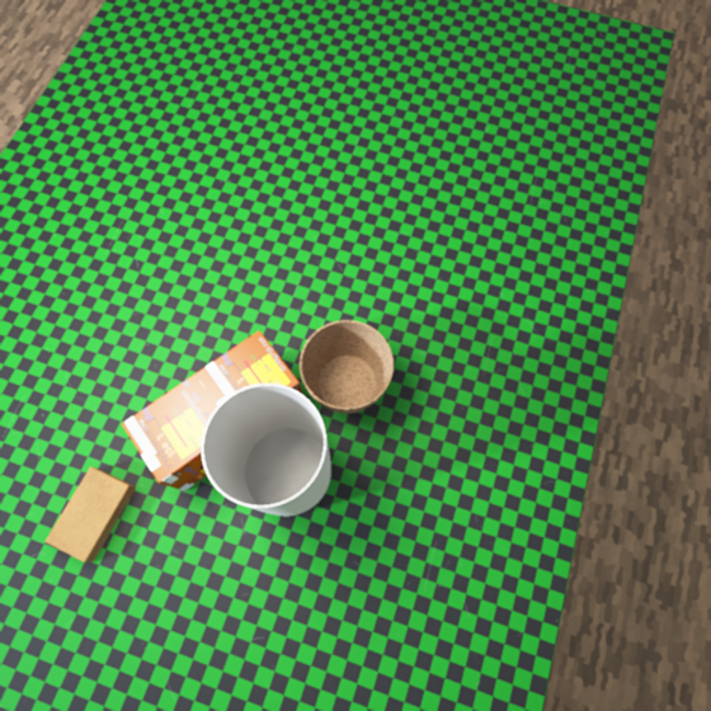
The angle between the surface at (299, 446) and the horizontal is 0 degrees.
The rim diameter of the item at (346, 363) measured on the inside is 9.0 centimeters.
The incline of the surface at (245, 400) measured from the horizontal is 90 degrees.
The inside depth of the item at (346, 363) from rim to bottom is 6.8 centimeters.
